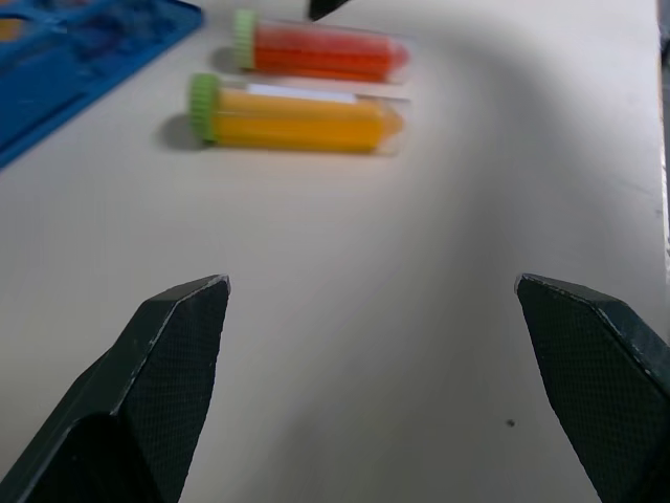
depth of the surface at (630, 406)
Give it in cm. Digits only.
6.2
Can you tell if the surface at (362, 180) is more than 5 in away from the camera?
Yes
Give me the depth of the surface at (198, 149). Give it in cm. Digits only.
22.6
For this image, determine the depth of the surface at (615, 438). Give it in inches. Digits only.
2.6
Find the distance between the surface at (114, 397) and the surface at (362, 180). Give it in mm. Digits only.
179
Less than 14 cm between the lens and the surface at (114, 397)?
Yes
